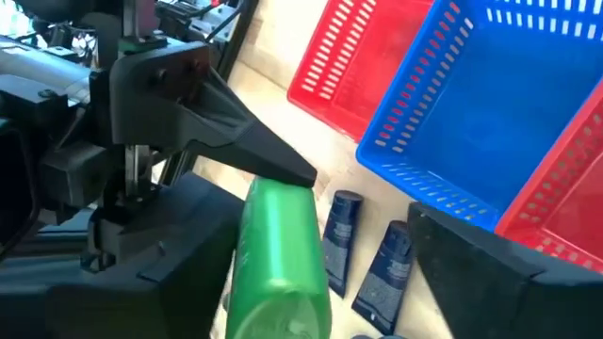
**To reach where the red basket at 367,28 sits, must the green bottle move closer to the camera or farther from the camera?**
farther

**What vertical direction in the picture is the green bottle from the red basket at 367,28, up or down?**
down

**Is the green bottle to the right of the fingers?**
no

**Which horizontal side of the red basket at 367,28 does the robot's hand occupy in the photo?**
left

